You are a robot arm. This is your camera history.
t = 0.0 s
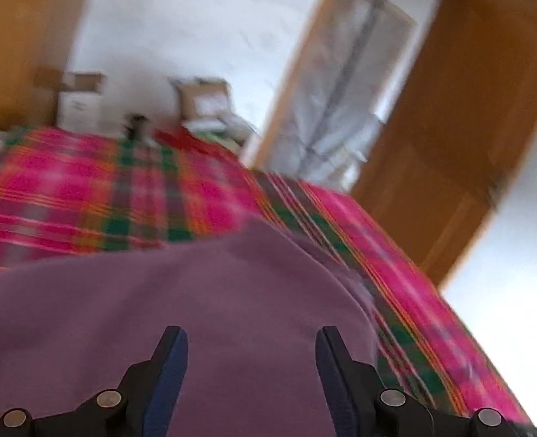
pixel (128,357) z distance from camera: 0.18 meters
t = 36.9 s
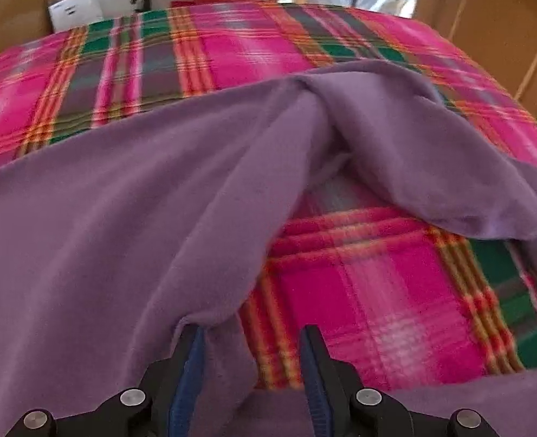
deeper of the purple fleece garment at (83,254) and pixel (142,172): pixel (142,172)
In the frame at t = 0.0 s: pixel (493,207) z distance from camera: 1.23 meters
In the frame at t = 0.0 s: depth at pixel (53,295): 0.19 meters
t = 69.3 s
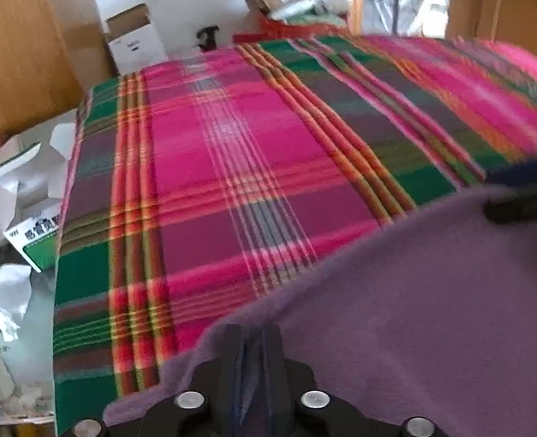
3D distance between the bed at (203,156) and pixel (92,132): 0.13 meters
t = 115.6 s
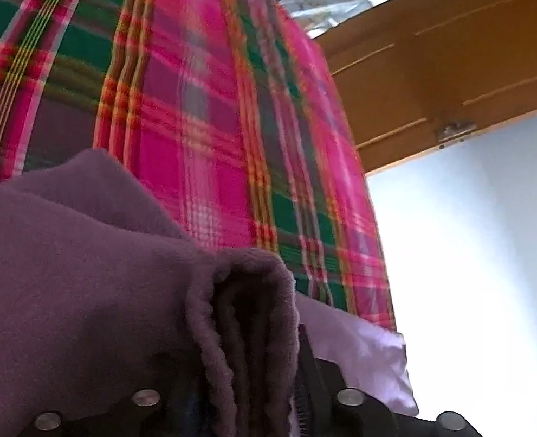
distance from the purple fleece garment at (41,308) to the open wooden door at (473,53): 1.74 meters
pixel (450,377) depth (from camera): 1.26 meters
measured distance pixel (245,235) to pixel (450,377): 1.51 meters
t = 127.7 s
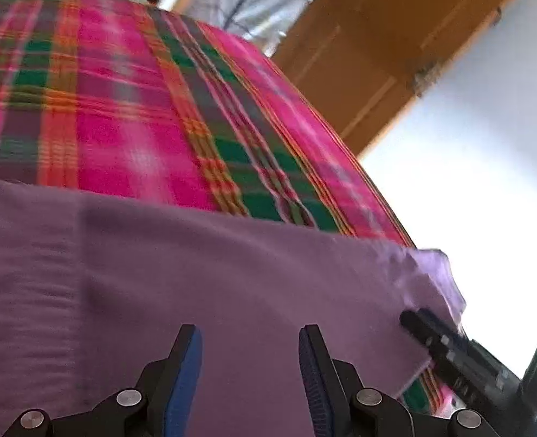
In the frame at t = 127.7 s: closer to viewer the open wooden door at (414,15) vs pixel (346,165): pixel (346,165)
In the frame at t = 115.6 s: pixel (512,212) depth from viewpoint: 1.21 meters
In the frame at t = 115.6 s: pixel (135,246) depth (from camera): 0.13 meters
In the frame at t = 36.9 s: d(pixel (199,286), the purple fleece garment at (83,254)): 0.07 meters
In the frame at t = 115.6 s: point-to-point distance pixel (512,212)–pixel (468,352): 0.66 meters
